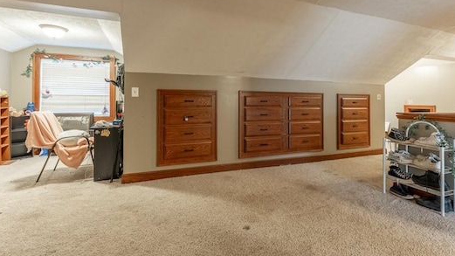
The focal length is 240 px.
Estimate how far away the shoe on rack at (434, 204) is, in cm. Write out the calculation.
Edge pixels: (415, 202), (452, 202)
Actual span ≈ 36.4 cm
Span in pixels = 452 - 415 = 37 px
Depth = focal length * actual span / span in pixels = 240 * 36.4 / 37 = 236.1 cm
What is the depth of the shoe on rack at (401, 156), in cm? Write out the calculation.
Edge pixels: (389, 153), (413, 161)
Actual span ≈ 28.6 cm
Span in pixels = sqrt((413 - 389)^2 + (161 - 153)^2) = 25 px
Depth = focal length * actual span / span in pixels = 240 * 28.6 / 25 = 274.6 cm
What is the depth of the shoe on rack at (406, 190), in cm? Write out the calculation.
Edge pixels: (393, 185), (419, 196)
Actual span ≈ 32.2 cm
Span in pixels = sqrt((419 - 393)^2 + (196 - 185)^2) = 28 px
Depth = focal length * actual span / span in pixels = 240 * 32.2 / 28 = 276.0 cm
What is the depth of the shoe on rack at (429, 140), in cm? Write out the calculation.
Edge pixels: (414, 141), (448, 143)
Actual span ≈ 33.5 cm
Span in pixels = sqrt((448 - 414)^2 + (143 - 141)^2) = 34 px
Depth = focal length * actual span / span in pixels = 240 * 33.5 / 34 = 236.5 cm
